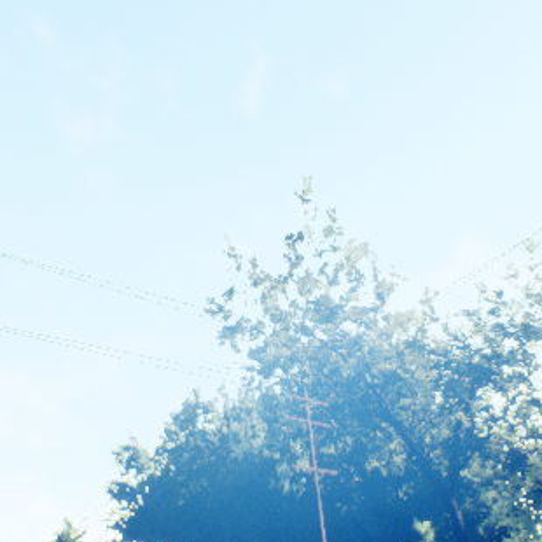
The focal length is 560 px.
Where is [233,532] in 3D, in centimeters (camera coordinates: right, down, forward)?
(-396, 2934, 5864)

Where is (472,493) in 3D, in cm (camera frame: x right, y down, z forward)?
(2269, 2559, 5854)

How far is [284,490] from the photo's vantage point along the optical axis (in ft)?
173

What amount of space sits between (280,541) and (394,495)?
19722mm

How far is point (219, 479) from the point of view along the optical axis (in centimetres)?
6105

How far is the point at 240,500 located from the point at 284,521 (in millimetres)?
10248

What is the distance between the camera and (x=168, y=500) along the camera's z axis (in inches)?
2346

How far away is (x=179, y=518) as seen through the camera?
2482 inches

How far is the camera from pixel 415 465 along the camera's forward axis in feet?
189

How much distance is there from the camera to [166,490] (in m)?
65.3

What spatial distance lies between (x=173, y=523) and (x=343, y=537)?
20.9 metres

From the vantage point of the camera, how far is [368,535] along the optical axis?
5610 centimetres

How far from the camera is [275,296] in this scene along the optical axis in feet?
113

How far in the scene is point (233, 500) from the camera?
61147 millimetres

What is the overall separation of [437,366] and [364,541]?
3185 centimetres

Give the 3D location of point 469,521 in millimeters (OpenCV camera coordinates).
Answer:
(22519, 29002, 58812)

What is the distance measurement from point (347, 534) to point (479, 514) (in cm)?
1589
